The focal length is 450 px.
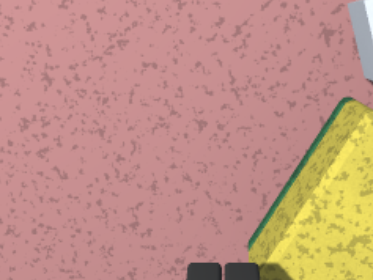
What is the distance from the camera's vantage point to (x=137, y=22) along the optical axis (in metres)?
0.152

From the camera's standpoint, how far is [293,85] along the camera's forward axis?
152mm

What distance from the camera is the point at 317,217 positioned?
0.427 ft

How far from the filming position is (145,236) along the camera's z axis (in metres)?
0.171

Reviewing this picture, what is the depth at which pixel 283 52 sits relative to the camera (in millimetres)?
149
